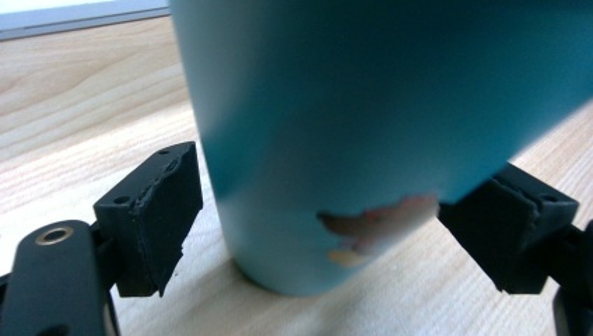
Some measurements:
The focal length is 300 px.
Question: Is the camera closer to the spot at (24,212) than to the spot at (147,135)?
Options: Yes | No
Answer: Yes

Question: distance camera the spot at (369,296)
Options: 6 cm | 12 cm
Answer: 12 cm

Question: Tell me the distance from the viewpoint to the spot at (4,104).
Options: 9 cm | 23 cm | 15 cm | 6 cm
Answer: 15 cm

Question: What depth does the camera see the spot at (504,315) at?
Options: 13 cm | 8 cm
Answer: 13 cm

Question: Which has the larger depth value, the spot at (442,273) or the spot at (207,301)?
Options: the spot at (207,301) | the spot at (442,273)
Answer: the spot at (442,273)

